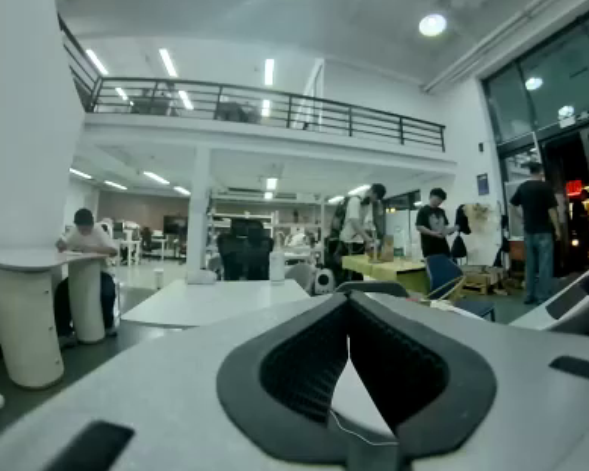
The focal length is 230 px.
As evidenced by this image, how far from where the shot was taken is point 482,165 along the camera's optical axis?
3.757 metres

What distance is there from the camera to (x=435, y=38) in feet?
11.401

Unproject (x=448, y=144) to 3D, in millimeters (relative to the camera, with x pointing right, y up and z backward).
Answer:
(3892, 2189, -4633)

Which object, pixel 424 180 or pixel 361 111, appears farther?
pixel 424 180

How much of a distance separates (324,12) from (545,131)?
5.141m

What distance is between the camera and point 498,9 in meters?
1.971

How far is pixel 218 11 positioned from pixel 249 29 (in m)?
0.774

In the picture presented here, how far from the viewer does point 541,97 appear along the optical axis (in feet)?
7.493

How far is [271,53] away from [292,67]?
2.533ft

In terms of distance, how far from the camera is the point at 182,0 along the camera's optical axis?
300.8 cm

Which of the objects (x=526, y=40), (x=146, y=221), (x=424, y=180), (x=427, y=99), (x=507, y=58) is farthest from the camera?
(x=146, y=221)

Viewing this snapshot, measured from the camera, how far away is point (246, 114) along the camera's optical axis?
4079 millimetres

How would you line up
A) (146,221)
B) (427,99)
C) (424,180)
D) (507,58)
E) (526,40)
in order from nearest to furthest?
(526,40), (507,58), (427,99), (424,180), (146,221)

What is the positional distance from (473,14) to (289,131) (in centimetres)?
477.6

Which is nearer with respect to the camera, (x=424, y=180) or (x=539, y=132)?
(x=539, y=132)

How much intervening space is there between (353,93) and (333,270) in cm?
388.8

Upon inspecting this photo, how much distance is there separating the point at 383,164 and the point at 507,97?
3.339 m

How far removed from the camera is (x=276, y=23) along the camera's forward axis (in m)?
3.632

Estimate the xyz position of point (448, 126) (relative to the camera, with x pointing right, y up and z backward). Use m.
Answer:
(3.917, 2.677, -4.531)

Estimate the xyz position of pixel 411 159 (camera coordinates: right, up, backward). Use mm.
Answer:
(2513, 1586, -4336)

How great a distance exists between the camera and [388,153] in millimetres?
4215

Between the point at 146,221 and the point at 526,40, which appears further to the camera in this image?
the point at 146,221

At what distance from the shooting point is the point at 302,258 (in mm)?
5046
